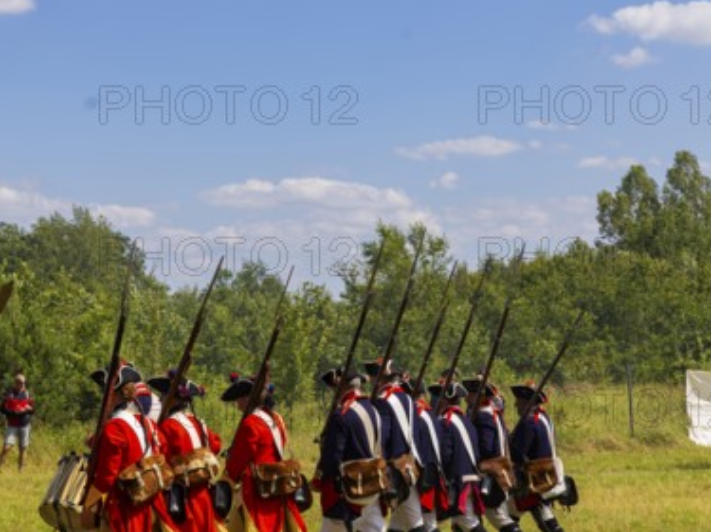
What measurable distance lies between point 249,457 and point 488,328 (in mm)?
32260

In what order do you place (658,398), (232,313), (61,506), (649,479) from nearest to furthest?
(61,506) < (649,479) < (658,398) < (232,313)

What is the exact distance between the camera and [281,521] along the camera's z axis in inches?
404

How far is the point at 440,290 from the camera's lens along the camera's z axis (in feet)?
117

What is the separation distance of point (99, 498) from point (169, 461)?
0.70 m

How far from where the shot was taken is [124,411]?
9441mm

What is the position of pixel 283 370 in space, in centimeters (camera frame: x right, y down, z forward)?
(-154, 223, 2928)

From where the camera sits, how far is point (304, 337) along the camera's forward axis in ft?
98.9

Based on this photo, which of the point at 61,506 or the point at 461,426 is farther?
the point at 461,426

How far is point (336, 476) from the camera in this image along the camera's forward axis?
10.5 meters

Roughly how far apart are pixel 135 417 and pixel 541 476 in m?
4.57

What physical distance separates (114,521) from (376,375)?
2.67 meters

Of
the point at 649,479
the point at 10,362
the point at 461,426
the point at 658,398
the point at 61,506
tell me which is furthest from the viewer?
the point at 658,398

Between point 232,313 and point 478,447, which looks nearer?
point 478,447

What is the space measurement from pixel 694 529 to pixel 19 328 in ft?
54.1

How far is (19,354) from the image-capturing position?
2742 cm

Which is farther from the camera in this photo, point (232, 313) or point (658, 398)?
point (232, 313)

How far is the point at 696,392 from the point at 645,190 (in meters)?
41.0

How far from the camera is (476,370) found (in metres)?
36.6

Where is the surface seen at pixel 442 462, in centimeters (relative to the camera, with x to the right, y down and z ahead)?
(75, 171, 1187)

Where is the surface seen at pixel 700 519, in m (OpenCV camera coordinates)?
(3.87, 2.86, 15.54)

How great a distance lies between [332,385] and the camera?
11285 millimetres

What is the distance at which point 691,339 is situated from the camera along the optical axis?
39818 millimetres
